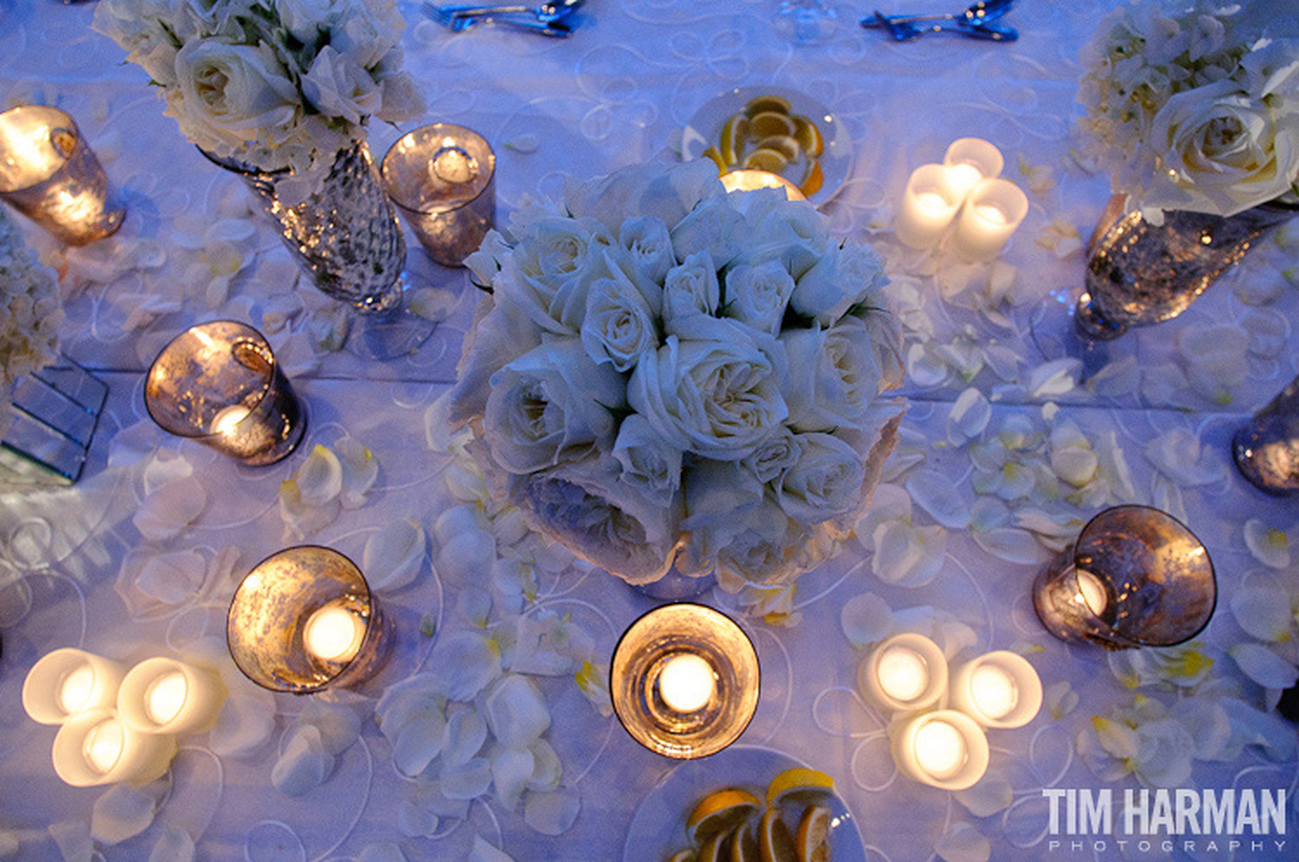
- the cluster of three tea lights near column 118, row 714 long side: 11.0 cm
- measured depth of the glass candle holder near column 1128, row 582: 50.9 cm
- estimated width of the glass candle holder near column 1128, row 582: 8.7 cm
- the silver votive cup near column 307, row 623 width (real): 9.0 cm
